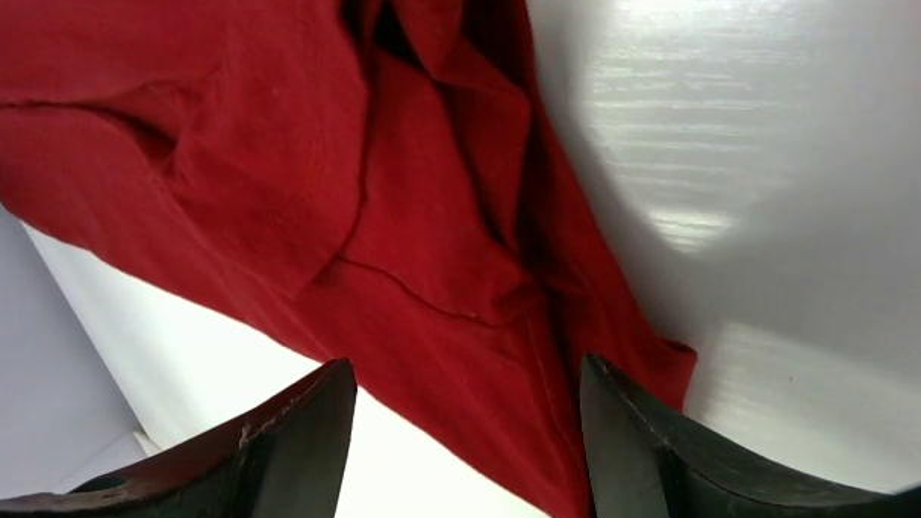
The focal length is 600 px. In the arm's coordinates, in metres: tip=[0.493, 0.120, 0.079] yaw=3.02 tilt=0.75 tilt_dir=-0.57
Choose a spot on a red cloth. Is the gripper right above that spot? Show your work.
Red cloth: pixel (284, 120)
Where the gripper would land: (560, 295)
Offset right in the picture ~ -0.101 m
Offset up in the picture ~ 0.037 m
Picture right, in the arm's axes = (cos(yaw), sin(yaw)) = (cos(3.02), sin(3.02)) = (-0.993, 0.121)
Picture up, in the arm's axes = (-sin(yaw), cos(yaw)) = (-0.121, -0.993)
Move = offset right * picture right + offset up * picture up = -0.101 * (-0.993, 0.121) + 0.037 * (-0.121, -0.993) = (0.096, -0.049) m
Goal = tip + move = (0.493, 0.120) + (0.096, -0.049) = (0.589, 0.071) m
Length of the move = sqrt(0.096**2 + (-0.049)**2) = 0.108 m
Lined up (within 0.02 m)? 0.108 >= 0.02, so no
